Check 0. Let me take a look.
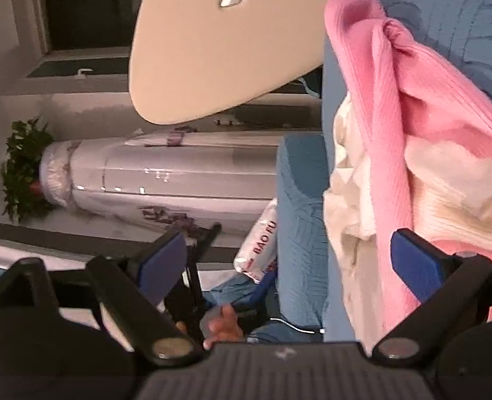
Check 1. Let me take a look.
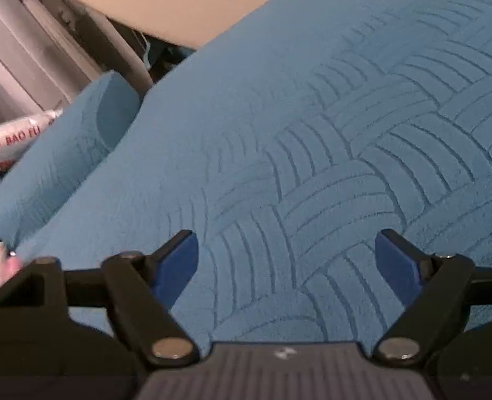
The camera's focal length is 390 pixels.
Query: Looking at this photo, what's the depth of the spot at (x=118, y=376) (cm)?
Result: 5.6 centimeters
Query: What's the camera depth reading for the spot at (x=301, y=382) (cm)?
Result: 5.5 centimeters
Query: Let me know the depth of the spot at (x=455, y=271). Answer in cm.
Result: 8.6 centimeters
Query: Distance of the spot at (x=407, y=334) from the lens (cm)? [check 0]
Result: 6.4 centimeters
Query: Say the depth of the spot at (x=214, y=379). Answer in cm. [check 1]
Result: 5.7 centimeters
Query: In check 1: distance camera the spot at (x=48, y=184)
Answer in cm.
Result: 82.8 centimeters
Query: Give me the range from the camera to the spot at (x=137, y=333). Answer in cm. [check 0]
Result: 6.9 centimeters
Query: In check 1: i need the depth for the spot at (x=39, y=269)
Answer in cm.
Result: 8.8 centimeters
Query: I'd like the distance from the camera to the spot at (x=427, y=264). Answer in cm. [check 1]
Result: 10.0 centimeters
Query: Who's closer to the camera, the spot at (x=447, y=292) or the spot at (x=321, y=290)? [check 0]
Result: the spot at (x=447, y=292)
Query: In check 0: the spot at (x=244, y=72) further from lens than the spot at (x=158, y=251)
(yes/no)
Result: yes
